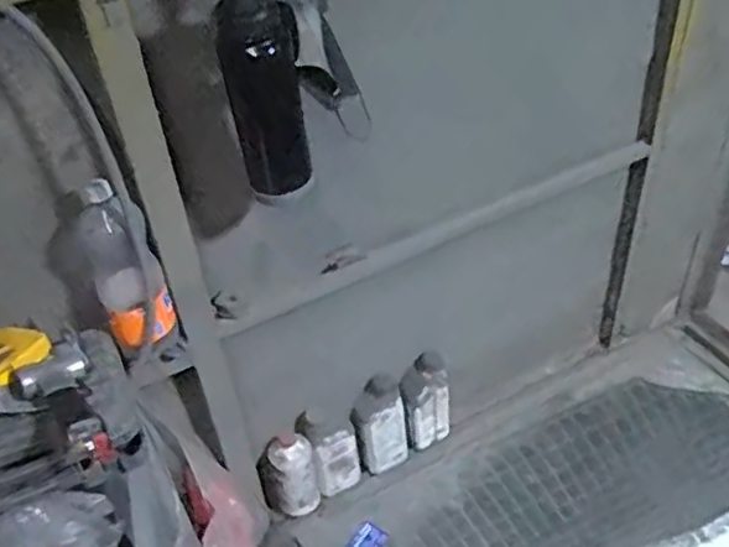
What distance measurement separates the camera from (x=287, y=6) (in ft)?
2.581

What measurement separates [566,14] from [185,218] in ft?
2.112

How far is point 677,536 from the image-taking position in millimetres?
1340

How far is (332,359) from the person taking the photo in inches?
50.67

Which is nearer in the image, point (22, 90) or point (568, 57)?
point (22, 90)

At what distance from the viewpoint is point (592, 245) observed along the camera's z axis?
1436 mm

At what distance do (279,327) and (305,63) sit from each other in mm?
471

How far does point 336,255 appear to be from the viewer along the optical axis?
3.730 feet

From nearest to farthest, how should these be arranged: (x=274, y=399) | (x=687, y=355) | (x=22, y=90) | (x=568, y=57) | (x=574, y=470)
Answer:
(x=22, y=90) < (x=568, y=57) < (x=274, y=399) < (x=574, y=470) < (x=687, y=355)

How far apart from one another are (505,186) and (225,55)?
0.613 metres

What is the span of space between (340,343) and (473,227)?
0.993 feet

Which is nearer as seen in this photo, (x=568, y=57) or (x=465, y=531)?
(x=568, y=57)

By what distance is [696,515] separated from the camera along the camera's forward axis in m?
1.370

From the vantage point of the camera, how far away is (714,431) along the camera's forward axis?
1.479 m

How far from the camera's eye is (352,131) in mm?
945

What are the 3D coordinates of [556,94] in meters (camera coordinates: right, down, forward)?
(0.305, -0.285, 1.185)

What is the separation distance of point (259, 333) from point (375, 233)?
24.6 cm

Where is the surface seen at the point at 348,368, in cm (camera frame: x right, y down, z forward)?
(-2.9, 17.0, 131.7)

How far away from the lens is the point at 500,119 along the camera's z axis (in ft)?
3.850

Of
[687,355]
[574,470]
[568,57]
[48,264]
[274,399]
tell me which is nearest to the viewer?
[48,264]

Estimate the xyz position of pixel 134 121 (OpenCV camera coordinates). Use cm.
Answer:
(-27.3, -18.0, 85.6)

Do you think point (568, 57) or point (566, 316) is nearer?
point (568, 57)

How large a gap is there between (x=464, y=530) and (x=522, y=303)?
1.457 ft
